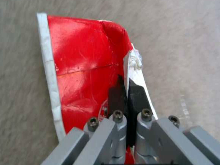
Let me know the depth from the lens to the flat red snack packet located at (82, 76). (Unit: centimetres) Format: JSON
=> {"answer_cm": 12.7}
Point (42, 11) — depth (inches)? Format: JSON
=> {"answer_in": 5.3}
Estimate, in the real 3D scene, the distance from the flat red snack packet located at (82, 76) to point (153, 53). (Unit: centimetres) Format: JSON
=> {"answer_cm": 14.8}
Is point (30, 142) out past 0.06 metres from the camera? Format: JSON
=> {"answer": true}
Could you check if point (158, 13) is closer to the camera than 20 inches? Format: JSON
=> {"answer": true}
